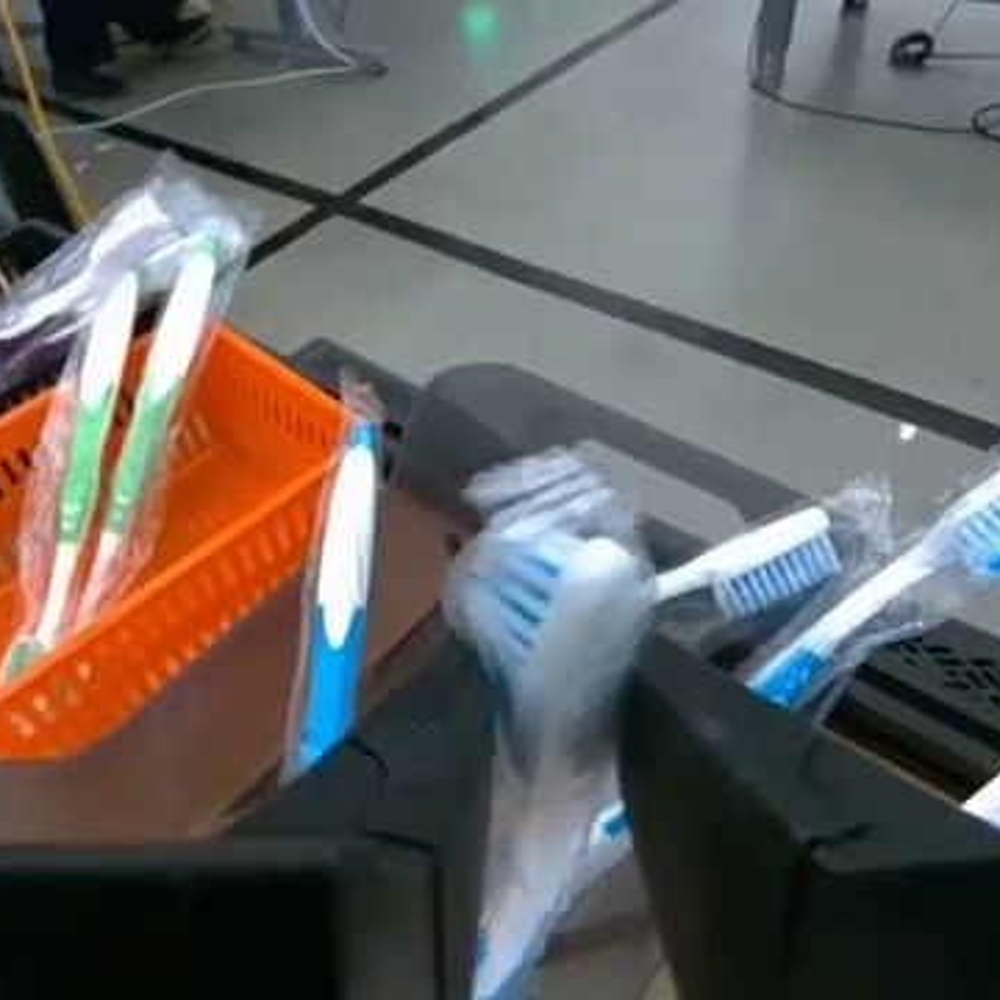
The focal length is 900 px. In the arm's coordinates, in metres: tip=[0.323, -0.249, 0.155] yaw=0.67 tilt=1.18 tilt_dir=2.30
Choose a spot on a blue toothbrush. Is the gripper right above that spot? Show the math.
Blue toothbrush: at (545, 604)
Going straight down, the gripper lands at: (546, 656)
Offset right in the picture ~ 0.001 m
Offset up in the picture ~ -0.007 m, ignoring height (the point only appears above the landing spot because of the viewpoint)
Picture right, in the arm's axes = (cos(yaw), sin(yaw)) = (cos(0.67), sin(0.67)) = (0.784, 0.621)
Picture up, in the arm's axes = (-sin(yaw), cos(yaw)) = (-0.621, 0.784)
Move = offset right * picture right + offset up * picture up = 0.001 * (0.784, 0.621) + (-0.007) * (-0.621, 0.784) = (0.005, -0.005) m
Target = tip + move = (0.323, -0.249) + (0.005, -0.005) = (0.328, -0.254) m
Distance to move = sqrt(0.005**2 + (-0.005)**2) = 0.007 m
Lined up (within 0.02 m)? 0.007 < 0.02, so yes
